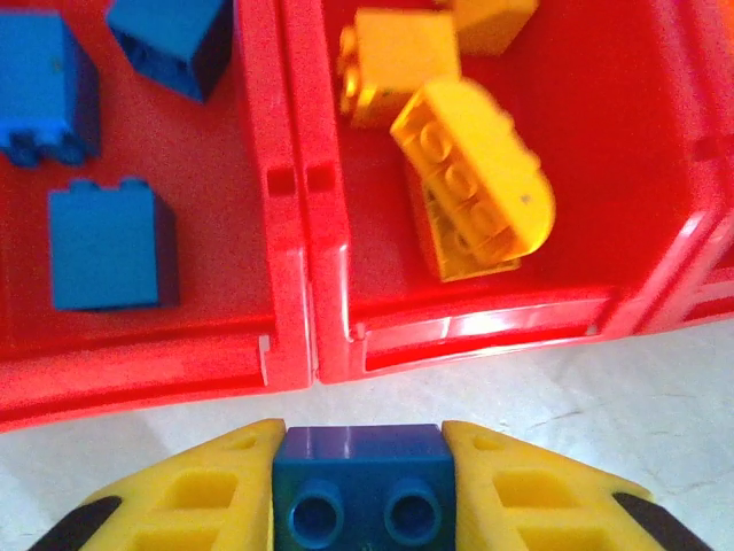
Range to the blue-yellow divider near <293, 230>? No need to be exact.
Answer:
0.11 metres.
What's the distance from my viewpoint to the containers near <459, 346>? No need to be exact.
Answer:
0.16 metres.
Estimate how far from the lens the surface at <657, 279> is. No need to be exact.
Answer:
0.14 metres.
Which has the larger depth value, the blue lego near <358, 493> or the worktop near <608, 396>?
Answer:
The worktop.
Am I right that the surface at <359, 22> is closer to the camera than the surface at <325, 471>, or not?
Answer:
No.
